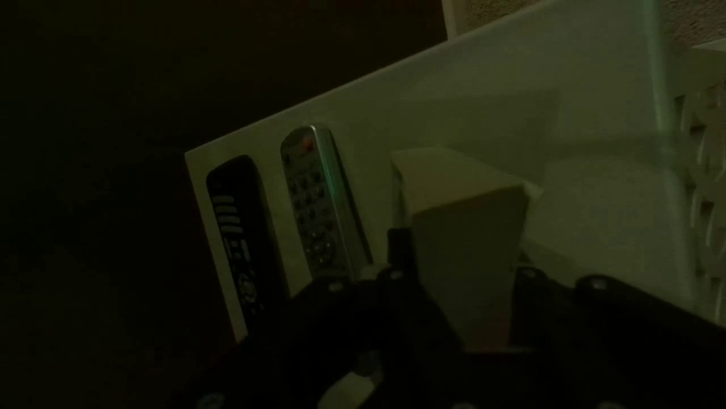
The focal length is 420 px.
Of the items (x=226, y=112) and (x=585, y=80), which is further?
(x=226, y=112)

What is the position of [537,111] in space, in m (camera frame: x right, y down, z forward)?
(0.073, -0.041, 0.177)

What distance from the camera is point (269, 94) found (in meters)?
0.534

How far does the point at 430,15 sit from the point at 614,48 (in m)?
0.729

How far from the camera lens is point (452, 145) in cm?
20.9

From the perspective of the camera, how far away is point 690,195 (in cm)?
26.6

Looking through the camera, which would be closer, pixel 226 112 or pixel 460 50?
pixel 460 50

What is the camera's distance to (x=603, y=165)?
0.165 metres

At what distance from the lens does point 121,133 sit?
1.355 ft

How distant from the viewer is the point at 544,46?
17.0 centimetres

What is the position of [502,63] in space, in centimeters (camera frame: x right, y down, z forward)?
(6.0, -6.3, 18.2)

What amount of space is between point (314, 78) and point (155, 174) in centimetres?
26.2

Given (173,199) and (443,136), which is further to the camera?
(173,199)

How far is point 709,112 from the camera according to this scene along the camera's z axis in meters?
0.335

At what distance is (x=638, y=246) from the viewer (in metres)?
0.163

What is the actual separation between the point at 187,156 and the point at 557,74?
37.9 centimetres

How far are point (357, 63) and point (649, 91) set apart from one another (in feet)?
1.802
